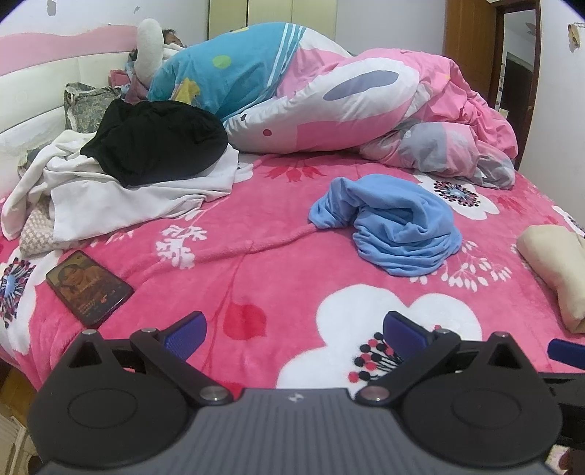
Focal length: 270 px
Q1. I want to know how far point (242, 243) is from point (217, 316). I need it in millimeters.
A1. The distance from point (242, 243) to point (217, 316) is 115 millimetres.

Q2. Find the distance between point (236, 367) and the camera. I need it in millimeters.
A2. The scene depth at point (236, 367) is 216 millimetres.

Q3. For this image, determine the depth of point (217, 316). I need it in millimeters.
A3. The distance between the lens and point (217, 316) is 260 millimetres.

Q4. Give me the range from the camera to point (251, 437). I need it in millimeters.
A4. The distance from the camera to point (251, 437) is 46 millimetres.

